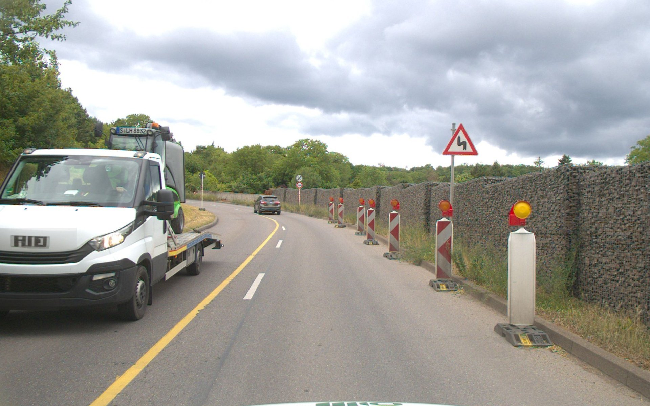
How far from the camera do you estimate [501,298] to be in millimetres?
8062

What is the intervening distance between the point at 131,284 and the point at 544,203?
6601 millimetres

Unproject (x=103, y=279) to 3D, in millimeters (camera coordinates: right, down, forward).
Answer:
(-2785, 930, 6706)

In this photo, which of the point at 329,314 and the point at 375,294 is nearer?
the point at 329,314

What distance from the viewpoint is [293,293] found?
30.0ft

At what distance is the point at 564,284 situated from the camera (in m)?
7.95

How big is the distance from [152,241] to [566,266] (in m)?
6.03

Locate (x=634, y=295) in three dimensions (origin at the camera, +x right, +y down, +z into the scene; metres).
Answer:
(3.85, 1.16, 6.93)

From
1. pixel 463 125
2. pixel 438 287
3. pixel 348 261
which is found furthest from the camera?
pixel 348 261

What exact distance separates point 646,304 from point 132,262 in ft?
19.4

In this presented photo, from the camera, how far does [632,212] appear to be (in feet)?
23.1

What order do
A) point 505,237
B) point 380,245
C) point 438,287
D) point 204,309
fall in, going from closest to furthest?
point 204,309, point 438,287, point 505,237, point 380,245

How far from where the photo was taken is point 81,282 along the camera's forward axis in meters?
6.85

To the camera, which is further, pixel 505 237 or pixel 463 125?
pixel 463 125

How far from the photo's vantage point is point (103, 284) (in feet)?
22.1

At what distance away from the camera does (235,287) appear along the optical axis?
986cm

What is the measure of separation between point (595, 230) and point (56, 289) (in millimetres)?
7309

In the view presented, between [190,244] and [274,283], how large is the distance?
1743mm

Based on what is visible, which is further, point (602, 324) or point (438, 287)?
point (438, 287)

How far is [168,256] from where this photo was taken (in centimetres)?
822

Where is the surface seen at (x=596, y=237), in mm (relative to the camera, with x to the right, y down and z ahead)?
(3827, 517, 7862)

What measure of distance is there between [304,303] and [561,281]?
3735 mm

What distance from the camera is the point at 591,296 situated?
7.92 meters
